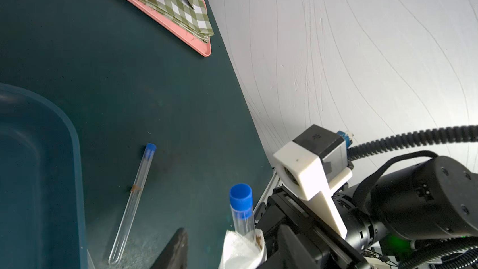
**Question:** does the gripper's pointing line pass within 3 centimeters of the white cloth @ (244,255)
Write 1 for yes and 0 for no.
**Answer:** 0

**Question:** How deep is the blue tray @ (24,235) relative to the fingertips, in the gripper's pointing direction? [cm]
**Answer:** Approximately 5.9 centimeters.

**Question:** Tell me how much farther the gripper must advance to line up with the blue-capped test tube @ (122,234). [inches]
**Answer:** Approximately 4.2 inches.

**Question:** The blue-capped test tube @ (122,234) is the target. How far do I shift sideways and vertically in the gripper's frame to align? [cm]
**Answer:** Left by 14.6 centimeters, down by 14.1 centimeters.

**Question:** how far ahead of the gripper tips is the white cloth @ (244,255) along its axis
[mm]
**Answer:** Approximately 28 millimeters.

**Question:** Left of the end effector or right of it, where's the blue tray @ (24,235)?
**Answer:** Left.

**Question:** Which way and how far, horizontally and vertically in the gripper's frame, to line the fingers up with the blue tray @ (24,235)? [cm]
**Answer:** Left by 20.0 centimeters, down by 7.8 centimeters.

